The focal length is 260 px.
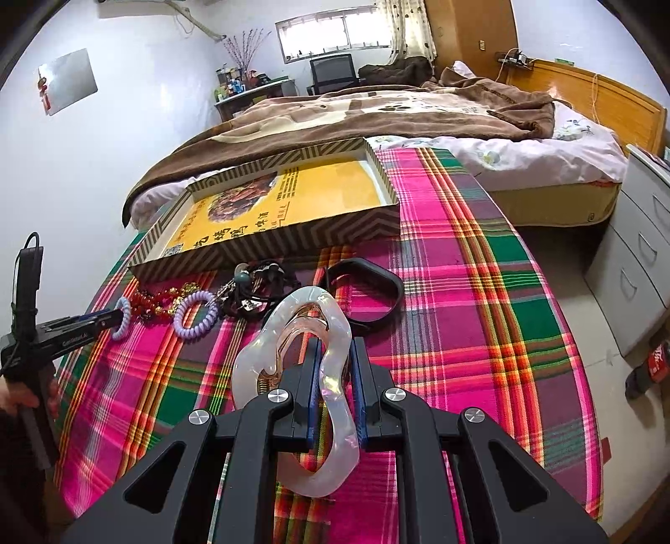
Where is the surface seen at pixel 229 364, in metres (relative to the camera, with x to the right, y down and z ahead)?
(-0.078, 0.062, 0.175)

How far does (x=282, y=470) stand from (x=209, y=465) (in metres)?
0.04

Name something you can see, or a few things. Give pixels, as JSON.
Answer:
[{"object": "clear clip", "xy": [336, 416]}]

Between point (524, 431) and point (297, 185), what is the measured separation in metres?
0.37

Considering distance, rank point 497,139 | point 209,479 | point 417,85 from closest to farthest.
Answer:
1. point 209,479
2. point 497,139
3. point 417,85

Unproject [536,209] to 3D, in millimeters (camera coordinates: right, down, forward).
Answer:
(590, -208, 556)

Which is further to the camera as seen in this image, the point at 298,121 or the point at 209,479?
the point at 298,121

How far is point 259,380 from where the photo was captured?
0.10 meters

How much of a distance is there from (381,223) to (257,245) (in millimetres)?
116

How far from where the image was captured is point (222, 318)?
20.9 cm

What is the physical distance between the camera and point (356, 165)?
1.201 ft

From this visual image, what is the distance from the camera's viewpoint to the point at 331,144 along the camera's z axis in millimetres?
375

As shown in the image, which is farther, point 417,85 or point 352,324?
point 417,85

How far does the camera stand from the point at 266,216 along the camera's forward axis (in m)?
0.30

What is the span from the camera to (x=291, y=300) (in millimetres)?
125

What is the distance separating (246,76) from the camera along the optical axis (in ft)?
6.48

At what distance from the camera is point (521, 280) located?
0.17 meters

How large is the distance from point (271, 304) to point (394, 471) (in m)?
0.15
